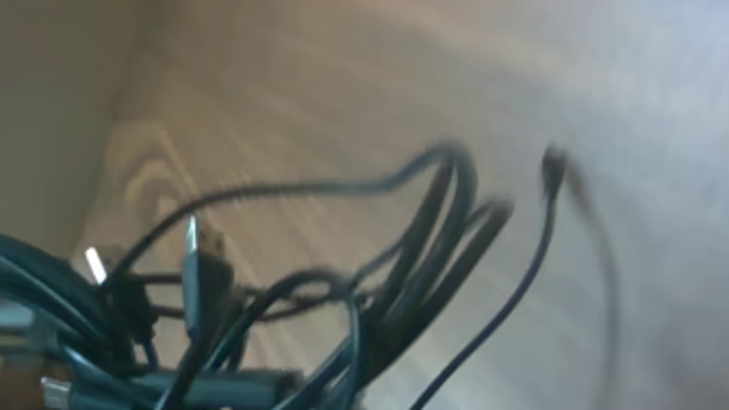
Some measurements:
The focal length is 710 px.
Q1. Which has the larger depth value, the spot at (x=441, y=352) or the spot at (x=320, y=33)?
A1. spot at (x=320, y=33)

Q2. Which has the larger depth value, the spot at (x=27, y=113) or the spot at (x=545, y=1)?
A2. spot at (x=27, y=113)

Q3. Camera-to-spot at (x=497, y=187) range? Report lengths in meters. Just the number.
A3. 0.352

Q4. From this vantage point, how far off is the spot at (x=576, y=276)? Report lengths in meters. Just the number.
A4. 0.311

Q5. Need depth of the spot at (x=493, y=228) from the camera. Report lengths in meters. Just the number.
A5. 0.343

